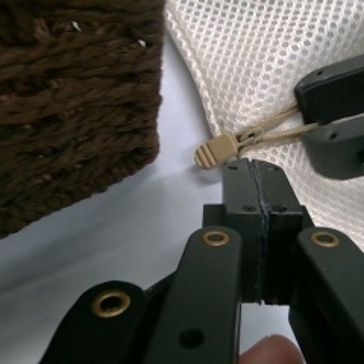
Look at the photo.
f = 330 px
Operator: How much is the distance from the tan zipper seen at column 275, row 135 to the point at column 240, row 211?
a) 4cm b) 6cm
Robot: b
Operator: How far into the scene is the tan zipper seen at column 275, row 135, counting from the camera?
a) 13cm b) 6cm
Robot: a
Operator: ok so the point at column 240, row 122 and the point at column 44, row 179, which one is further away from the camera in this shot
a) the point at column 240, row 122 b) the point at column 44, row 179
Robot: a
Operator: At what distance from the camera does the point at column 208, row 149 appear?
a) 13cm b) 8cm
Robot: a
